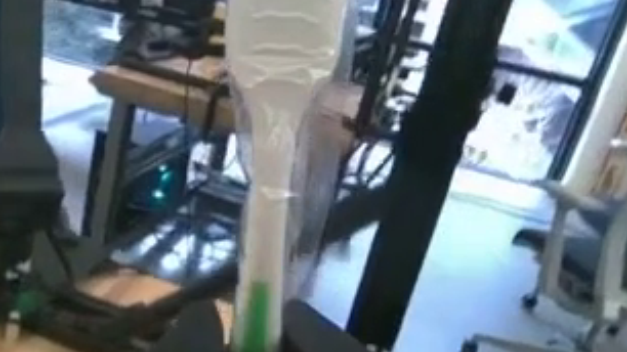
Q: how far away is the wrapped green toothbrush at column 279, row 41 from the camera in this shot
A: Approx. 10 cm
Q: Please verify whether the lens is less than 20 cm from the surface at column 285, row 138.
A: Yes
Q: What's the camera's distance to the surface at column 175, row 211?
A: Approx. 280 cm
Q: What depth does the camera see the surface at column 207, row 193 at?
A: Approx. 304 cm
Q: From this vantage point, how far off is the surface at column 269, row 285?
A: Approx. 9 cm
